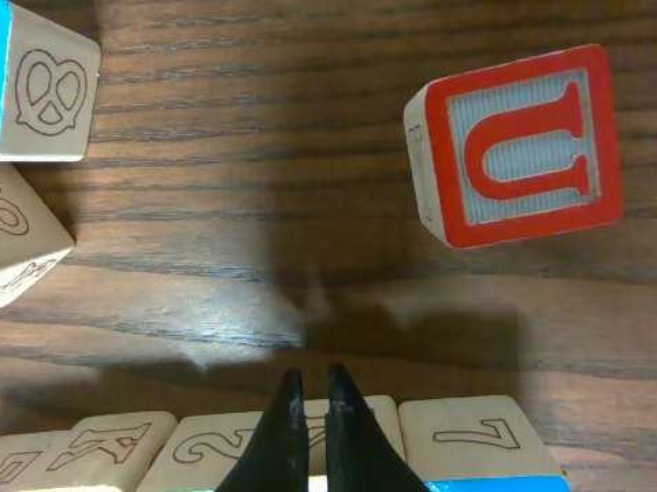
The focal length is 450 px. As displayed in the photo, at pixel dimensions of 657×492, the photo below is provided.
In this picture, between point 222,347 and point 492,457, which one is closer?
point 492,457

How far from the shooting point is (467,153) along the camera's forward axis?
0.08 meters

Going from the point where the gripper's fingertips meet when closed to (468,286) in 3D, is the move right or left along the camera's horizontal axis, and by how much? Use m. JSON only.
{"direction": "right", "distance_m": 0.040}

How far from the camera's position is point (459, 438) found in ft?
0.33

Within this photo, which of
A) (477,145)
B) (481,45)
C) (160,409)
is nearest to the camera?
(477,145)

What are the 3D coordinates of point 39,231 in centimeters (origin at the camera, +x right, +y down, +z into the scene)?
(-7.1, -0.4, 10.5)

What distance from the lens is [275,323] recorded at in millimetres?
116

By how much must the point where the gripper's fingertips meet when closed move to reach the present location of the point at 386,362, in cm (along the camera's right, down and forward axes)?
(2.1, -0.4, 2.2)

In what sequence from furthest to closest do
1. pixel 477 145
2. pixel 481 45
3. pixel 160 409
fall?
1. pixel 160 409
2. pixel 481 45
3. pixel 477 145

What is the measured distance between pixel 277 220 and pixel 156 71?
0.05m

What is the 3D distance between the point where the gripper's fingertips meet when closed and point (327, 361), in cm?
2.4

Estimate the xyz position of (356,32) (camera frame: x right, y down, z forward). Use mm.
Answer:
(6, -50, 103)

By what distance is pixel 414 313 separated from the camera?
11.4 centimetres

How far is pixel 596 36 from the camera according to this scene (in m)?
0.10

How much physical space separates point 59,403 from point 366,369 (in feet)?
0.29

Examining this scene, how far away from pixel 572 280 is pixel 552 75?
56 mm

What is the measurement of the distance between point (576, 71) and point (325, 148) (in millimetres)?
54

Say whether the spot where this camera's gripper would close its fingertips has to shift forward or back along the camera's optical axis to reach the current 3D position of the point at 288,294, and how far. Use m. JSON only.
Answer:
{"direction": "forward", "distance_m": 0.020}

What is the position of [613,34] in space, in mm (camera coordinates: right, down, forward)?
(63, -47, 100)

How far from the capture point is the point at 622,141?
0.10m

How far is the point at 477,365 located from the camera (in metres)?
0.12

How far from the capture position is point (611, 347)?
0.371ft

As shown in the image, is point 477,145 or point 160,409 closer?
point 477,145

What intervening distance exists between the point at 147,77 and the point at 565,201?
0.10m

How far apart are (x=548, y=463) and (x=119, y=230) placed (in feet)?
0.37

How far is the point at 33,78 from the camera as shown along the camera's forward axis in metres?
0.09

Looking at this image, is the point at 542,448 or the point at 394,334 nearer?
the point at 542,448
